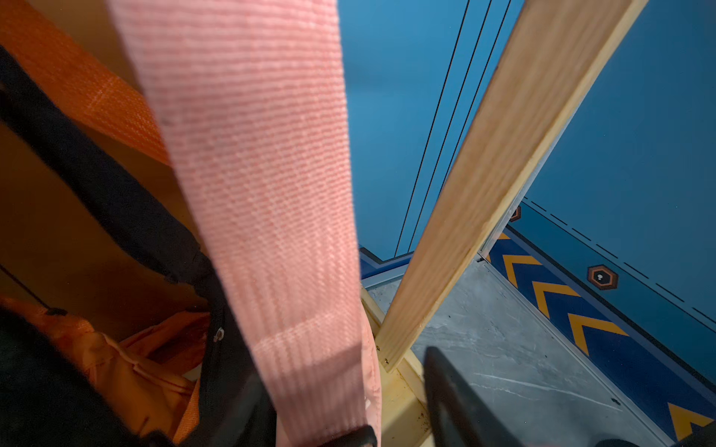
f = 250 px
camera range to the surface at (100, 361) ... 0.206 m
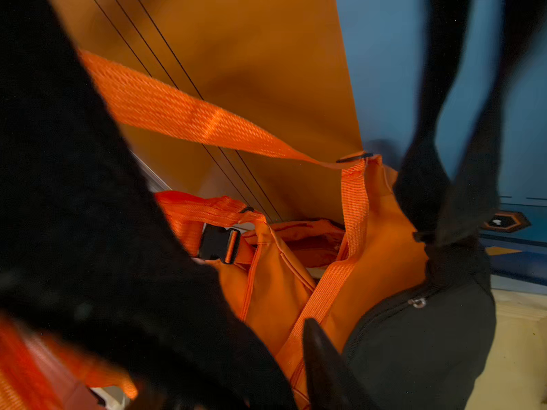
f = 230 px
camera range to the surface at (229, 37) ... 0.238 m
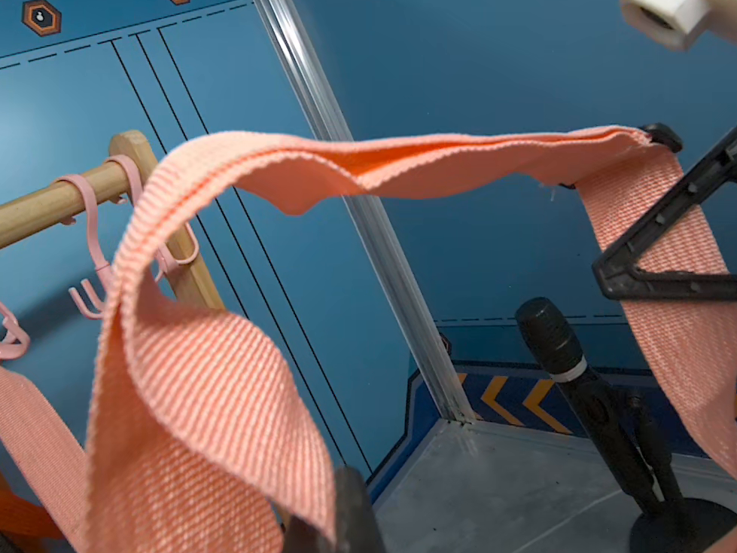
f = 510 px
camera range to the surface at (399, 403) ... 0.924 m
